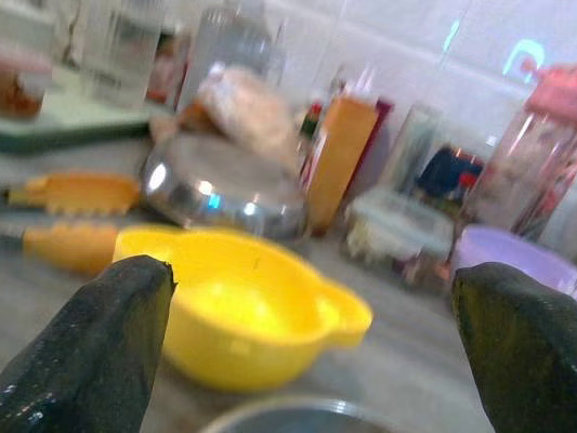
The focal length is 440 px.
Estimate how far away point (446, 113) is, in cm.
65.0
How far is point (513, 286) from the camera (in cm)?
8.2
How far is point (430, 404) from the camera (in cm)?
28.4
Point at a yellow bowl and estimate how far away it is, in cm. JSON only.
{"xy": [253, 314], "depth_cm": 26.7}
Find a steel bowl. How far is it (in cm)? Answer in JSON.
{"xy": [201, 181], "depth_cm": 36.6}
